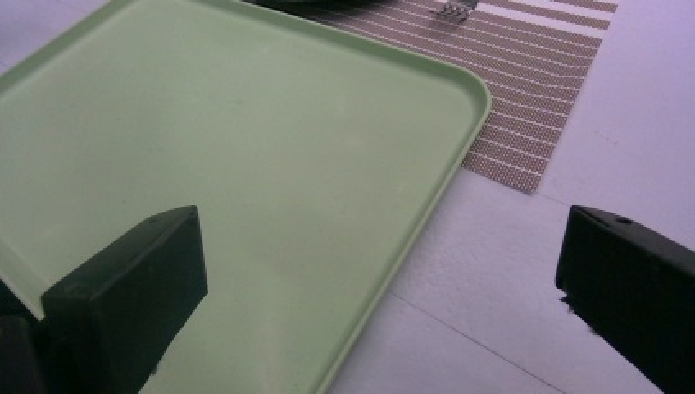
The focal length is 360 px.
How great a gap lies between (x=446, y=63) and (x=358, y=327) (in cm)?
18.3

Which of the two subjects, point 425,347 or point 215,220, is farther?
point 215,220

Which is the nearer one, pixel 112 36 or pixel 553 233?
pixel 553 233

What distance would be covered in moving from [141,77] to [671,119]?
0.39 meters

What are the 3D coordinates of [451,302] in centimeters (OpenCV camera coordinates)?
(5.2, 5.3, 17.8)

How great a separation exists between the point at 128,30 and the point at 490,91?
1.101 feet

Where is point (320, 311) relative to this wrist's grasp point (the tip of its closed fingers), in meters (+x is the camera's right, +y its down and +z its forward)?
(-0.022, 0.052, 0.070)

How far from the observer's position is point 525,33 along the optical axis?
0.890 ft

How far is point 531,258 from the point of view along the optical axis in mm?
185

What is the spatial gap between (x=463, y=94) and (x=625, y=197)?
11.2 centimetres

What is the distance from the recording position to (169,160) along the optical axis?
0.25 meters

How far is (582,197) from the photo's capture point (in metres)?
0.20

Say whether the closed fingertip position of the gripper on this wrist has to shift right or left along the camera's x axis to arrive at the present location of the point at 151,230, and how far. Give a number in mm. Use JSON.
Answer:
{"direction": "left", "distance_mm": 51}

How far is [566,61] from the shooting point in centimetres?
25.2

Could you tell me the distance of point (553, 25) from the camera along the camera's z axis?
0.895ft

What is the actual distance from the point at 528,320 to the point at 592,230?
0.11 m

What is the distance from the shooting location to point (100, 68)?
1.031 feet

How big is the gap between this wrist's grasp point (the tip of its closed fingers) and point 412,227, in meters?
0.09

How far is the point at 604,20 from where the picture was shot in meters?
0.27

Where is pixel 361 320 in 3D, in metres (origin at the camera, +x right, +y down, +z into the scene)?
(0.007, 0.060, 0.171)

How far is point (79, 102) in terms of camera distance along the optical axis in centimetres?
29.3

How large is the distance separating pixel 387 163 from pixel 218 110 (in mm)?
136

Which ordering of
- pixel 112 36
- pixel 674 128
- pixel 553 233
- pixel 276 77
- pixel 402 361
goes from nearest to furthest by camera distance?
1. pixel 402 361
2. pixel 553 233
3. pixel 674 128
4. pixel 276 77
5. pixel 112 36

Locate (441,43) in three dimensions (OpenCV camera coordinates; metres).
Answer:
(0.074, -0.119, 0.276)

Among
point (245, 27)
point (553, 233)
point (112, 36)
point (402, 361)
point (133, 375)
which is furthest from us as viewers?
point (112, 36)

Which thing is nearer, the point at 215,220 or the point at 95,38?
the point at 215,220

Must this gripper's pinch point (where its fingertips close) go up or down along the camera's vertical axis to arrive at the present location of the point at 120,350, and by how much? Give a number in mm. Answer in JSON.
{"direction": "down", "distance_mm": 19}
